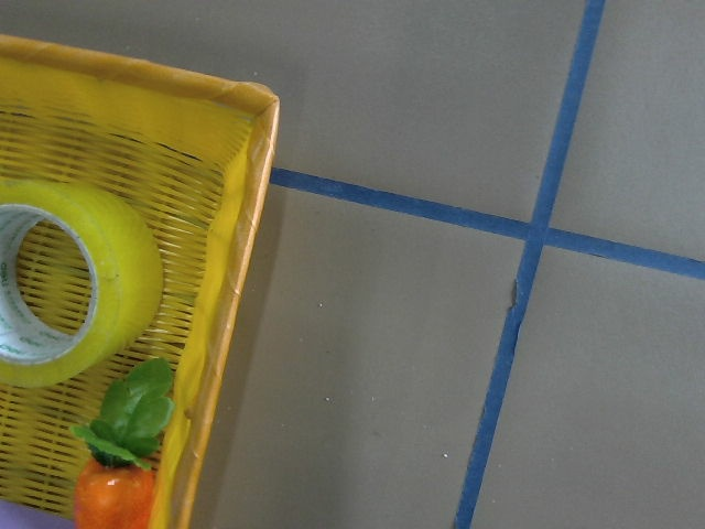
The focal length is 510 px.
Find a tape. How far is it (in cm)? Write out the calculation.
Pixel: (40, 355)
Endpoints: (81, 184), (81, 370)
Apparent span = 370 - 184 = 186 px
Real span ~ 10.1 cm
Distance = focal length * real span / apparent span = 510 * 10.1 / 186 = 27.7 cm
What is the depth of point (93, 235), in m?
0.26
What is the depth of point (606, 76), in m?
0.28
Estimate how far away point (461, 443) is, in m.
0.30
